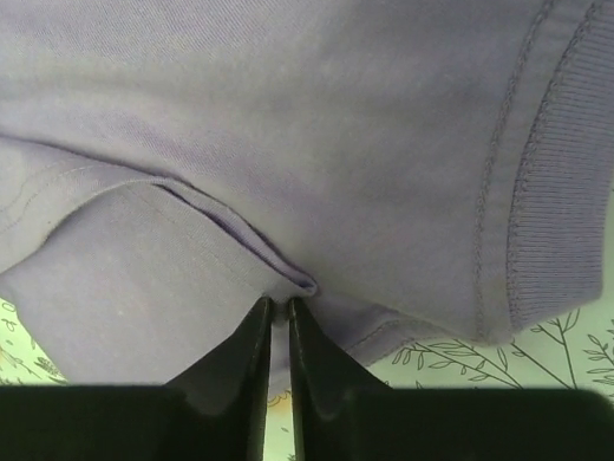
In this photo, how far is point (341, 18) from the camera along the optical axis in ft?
0.336

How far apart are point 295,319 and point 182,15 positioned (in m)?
0.081

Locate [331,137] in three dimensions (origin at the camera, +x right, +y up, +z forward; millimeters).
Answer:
(6, 23, 118)

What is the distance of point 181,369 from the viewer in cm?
17.7

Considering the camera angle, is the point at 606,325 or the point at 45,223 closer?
the point at 606,325

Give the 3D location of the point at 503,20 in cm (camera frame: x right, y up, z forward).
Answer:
(3.9, 4.2, 9.6)

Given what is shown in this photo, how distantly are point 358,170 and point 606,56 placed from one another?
5.5cm

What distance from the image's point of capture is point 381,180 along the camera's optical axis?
0.118 metres

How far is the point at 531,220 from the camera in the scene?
0.109 meters

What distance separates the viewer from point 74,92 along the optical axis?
0.134 metres

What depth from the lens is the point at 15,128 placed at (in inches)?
5.85

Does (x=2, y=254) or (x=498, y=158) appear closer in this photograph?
(x=498, y=158)

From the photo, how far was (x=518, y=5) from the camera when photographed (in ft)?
0.308

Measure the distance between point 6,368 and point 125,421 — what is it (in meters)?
0.265

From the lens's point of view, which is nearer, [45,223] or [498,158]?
[498,158]

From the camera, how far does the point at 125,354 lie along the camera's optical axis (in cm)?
18.3

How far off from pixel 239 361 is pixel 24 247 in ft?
0.380

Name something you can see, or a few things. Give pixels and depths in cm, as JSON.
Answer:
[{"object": "ribbed collar", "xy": [567, 160], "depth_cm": 10.3}, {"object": "lavender shirt", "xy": [260, 101], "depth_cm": 11.8}]
